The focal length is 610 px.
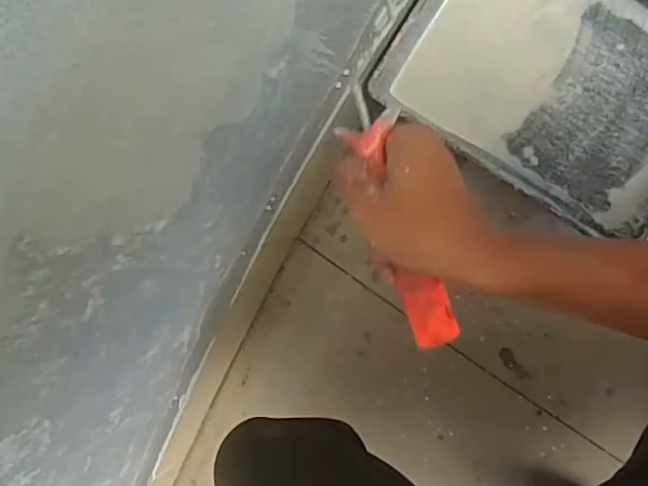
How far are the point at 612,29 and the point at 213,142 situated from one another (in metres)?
0.451

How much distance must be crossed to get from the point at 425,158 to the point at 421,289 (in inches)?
3.41

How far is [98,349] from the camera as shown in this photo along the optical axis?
567 mm

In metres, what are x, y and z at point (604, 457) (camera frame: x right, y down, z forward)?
(0.353, 0.280, 0.686)

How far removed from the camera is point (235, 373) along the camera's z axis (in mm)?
885

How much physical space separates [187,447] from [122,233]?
0.536m

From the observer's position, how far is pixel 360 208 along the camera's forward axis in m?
0.365

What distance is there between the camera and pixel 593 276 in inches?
11.62

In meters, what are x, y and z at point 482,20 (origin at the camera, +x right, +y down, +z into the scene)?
(0.177, -0.261, 0.656)

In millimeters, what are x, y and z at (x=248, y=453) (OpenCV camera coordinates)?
(-89, 230, 641)

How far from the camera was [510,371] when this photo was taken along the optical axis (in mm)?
719

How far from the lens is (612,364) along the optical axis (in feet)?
2.187

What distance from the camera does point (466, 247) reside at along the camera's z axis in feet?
1.104

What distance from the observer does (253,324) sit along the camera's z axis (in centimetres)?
85.6

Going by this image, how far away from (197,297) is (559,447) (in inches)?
19.29

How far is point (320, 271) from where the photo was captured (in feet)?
2.632
